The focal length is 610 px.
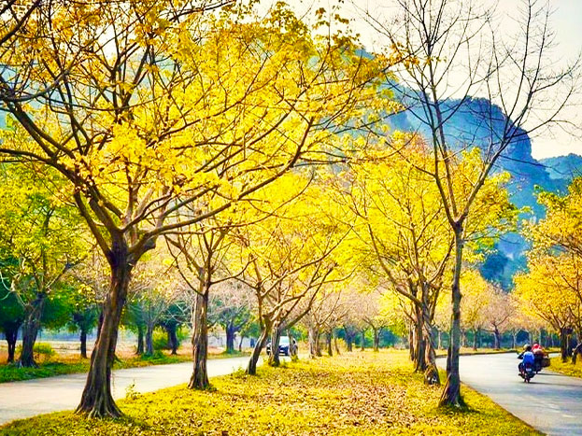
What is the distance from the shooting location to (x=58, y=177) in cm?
2174

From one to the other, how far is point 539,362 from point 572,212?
7528 mm

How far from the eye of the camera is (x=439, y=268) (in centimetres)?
1837

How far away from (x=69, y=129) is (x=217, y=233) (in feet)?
22.4

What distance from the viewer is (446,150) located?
15355 mm

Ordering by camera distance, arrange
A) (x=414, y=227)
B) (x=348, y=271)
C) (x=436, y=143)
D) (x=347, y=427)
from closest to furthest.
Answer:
(x=347, y=427) → (x=436, y=143) → (x=414, y=227) → (x=348, y=271)

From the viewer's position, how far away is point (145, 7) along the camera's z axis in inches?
352

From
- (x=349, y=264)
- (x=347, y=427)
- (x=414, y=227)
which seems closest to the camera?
(x=347, y=427)

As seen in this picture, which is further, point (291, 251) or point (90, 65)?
point (291, 251)

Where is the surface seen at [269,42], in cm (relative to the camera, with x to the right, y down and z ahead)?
(-35, -284, 980)

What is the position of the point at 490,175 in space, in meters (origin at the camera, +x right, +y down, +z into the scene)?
(7.33, -1.58, 22.33)

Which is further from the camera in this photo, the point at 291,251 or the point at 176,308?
the point at 176,308

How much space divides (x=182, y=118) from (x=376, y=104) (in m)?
3.55

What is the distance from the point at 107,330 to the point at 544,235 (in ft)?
78.3

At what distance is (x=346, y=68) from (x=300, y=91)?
944 mm

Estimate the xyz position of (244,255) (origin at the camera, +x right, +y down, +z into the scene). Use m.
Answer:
(-1.66, 1.32, 21.43)

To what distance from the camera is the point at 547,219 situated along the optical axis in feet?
98.8

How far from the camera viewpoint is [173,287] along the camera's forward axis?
3707cm

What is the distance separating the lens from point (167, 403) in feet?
46.0

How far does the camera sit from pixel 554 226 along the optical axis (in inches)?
1113

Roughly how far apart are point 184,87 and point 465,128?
1074cm

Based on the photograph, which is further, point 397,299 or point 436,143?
point 397,299

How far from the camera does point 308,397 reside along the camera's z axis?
1656cm
